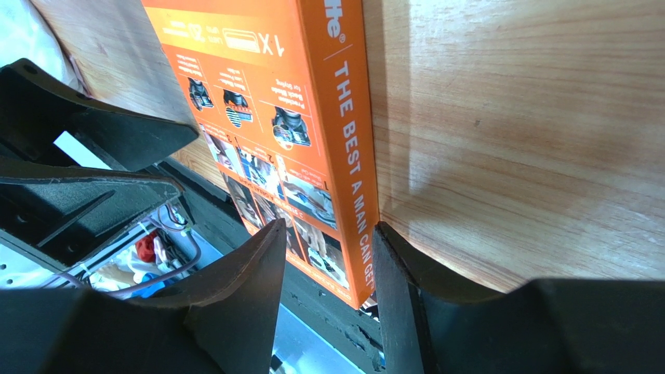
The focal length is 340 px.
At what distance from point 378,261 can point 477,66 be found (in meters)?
0.072

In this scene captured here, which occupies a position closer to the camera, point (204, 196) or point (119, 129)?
point (119, 129)

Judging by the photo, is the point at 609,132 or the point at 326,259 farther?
the point at 326,259

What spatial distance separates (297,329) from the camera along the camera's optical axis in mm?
407

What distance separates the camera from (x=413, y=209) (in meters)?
0.136

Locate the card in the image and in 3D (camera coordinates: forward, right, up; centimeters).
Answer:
(313, 141), at (11.3, -0.5, 1.5)

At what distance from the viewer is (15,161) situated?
0.175 metres

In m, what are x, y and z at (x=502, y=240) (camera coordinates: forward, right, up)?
(0.114, 0.059, -0.019)

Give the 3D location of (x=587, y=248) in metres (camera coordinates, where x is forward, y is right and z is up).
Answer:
(0.094, 0.073, -0.018)

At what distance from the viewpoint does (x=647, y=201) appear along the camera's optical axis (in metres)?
0.077

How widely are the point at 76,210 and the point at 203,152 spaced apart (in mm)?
106

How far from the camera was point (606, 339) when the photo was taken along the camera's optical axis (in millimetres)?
30

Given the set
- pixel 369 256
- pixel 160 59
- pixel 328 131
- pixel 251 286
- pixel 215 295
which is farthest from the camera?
pixel 160 59

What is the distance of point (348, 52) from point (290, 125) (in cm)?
3.1

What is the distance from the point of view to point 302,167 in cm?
12.7

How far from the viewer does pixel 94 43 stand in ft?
1.037

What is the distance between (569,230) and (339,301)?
18.9 cm

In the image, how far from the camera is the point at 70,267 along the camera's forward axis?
200mm
